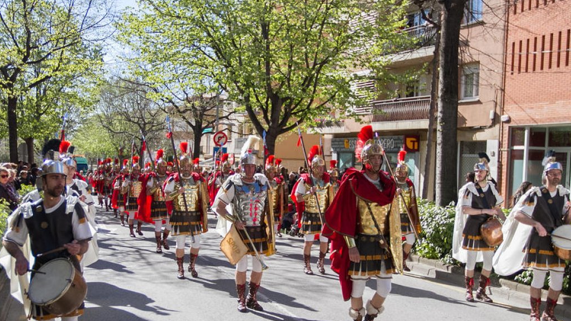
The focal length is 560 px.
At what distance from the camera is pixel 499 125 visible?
68.6 feet

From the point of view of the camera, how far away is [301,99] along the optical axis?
66.8 feet

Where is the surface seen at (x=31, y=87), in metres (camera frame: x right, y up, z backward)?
(-9.23, 2.64, -20.24)

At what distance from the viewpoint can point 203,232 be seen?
10.0 m

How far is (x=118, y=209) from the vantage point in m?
22.4

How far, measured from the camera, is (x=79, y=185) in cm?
809

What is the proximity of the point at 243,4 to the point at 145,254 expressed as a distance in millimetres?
10377

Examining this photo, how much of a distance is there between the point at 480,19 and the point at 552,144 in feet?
19.5

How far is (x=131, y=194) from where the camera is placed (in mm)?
15649

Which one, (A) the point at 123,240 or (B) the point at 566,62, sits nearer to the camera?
(A) the point at 123,240

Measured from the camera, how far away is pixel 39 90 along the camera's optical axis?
26.6m

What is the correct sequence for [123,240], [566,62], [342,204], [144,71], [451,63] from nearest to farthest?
1. [342,204]
2. [451,63]
3. [123,240]
4. [566,62]
5. [144,71]

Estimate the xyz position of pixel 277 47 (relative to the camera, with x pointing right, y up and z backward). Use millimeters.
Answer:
(-292, 4034, -20190)

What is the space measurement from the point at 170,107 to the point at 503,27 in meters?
21.9

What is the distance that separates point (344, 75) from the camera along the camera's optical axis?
2311 centimetres

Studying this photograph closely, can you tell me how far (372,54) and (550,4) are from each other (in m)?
6.25

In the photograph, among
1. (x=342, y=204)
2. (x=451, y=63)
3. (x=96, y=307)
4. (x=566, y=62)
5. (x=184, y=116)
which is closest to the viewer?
(x=342, y=204)

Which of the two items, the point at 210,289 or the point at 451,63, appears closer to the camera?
the point at 210,289

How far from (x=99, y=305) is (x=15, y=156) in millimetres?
15726

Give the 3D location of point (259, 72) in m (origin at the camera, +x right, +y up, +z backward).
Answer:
(-0.89, 3.00, -19.20)

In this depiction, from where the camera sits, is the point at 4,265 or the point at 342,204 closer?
the point at 4,265

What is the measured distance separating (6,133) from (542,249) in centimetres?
2578

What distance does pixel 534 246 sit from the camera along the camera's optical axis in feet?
22.7
